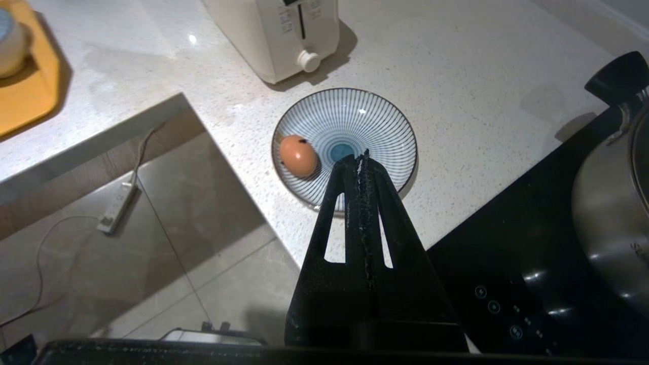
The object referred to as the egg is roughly six centimetres long.
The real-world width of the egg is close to four centimetres.
